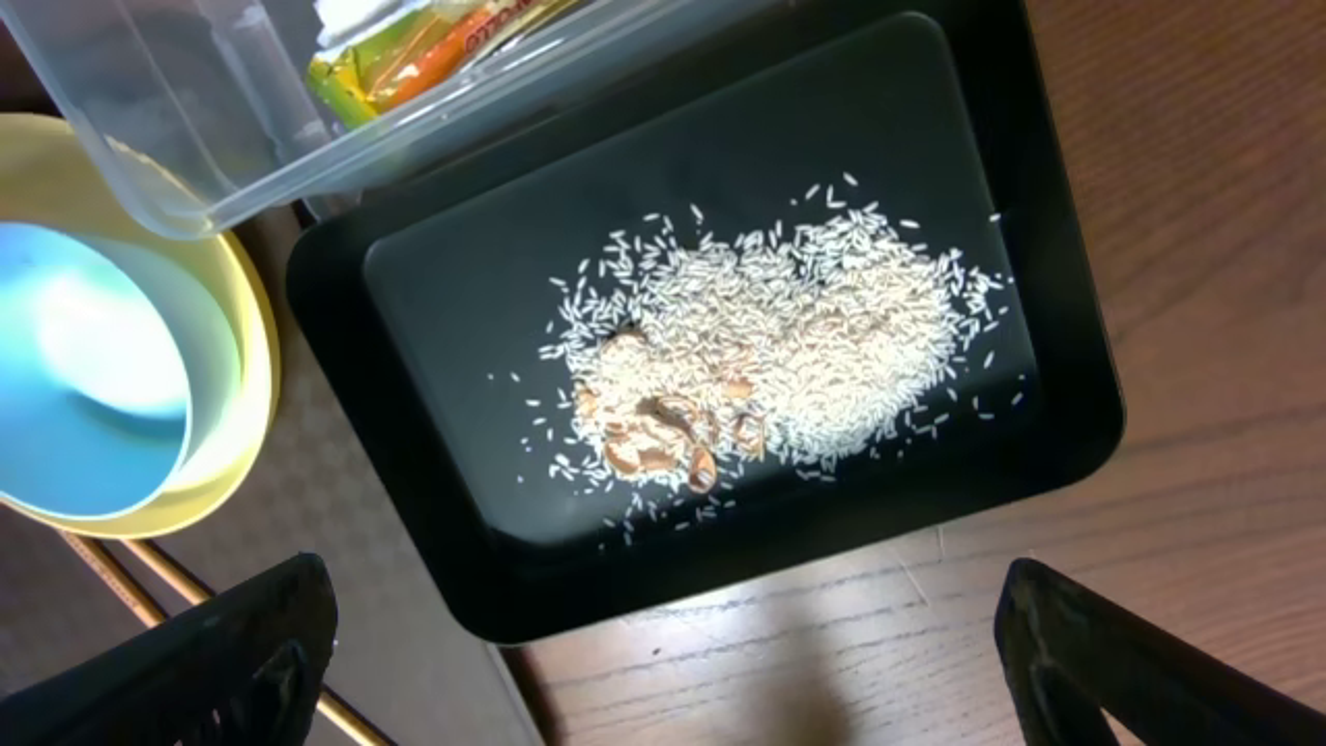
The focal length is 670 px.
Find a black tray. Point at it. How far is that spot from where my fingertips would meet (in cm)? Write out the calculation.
Where the fingertips would meet: at (655, 616), depth ≈ 9.5 cm
Black tray: at (877, 90), depth ≈ 24.6 cm
Ahead = object depth − fingertip depth = 24.6 − 9.5 = 15.1 cm
Right of the fingertips ≈ 8.1 cm
Down from the fingertips ≈ -13.8 cm
Total distance = √(ahead² + right² + down²) = √(15.1² + 8.1² + (-13.8)²) = 22.0 cm
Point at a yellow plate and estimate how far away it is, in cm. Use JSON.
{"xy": [56, 195], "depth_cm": 28.8}
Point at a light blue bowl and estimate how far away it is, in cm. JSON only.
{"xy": [94, 382], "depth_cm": 31.1}
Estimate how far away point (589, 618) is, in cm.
29.1
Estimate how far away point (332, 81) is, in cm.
23.9
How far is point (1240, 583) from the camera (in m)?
0.287
